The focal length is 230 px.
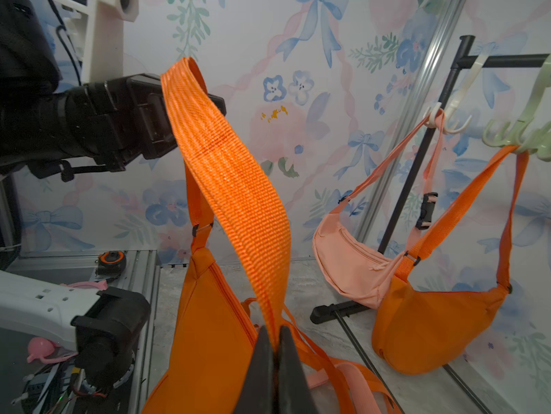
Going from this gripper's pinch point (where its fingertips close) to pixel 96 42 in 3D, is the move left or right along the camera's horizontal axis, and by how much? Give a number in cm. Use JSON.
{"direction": "left", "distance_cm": 14.7}

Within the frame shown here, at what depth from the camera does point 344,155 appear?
0.734m

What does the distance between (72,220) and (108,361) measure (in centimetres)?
41.5

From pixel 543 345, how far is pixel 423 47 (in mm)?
736

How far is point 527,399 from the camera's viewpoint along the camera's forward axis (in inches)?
19.00

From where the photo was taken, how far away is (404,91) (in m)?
0.707

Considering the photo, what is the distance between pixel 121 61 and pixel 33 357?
45.7 cm

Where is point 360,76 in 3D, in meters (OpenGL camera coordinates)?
(0.233, 0.334, -0.631)

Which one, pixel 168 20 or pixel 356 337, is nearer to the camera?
pixel 168 20

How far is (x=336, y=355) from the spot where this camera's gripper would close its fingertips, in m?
0.508

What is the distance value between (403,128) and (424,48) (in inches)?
8.24

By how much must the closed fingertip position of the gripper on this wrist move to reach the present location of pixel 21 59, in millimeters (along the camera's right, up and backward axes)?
(-214, 166, -101)

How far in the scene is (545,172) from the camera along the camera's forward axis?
1.573ft

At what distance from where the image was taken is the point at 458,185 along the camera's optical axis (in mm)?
627

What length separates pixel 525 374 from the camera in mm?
487

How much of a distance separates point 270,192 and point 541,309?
71.1 cm

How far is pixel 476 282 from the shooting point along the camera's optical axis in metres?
0.577

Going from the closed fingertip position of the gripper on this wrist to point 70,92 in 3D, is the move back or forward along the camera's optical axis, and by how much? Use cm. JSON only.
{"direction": "forward", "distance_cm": 9.6}

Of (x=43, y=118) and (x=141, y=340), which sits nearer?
(x=43, y=118)

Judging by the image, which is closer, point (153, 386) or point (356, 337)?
point (153, 386)

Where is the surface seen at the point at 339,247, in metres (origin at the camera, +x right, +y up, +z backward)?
(0.170, -0.101, -0.613)

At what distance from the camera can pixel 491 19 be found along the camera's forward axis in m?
0.575

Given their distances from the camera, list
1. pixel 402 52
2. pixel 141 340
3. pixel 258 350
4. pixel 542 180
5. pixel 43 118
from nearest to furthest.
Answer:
1. pixel 258 350
2. pixel 43 118
3. pixel 141 340
4. pixel 542 180
5. pixel 402 52

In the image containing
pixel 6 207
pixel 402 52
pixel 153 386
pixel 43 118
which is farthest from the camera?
pixel 402 52

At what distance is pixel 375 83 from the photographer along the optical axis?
0.656m

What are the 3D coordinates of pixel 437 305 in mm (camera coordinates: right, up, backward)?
(327, -184, -458)

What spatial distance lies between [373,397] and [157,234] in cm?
62.0
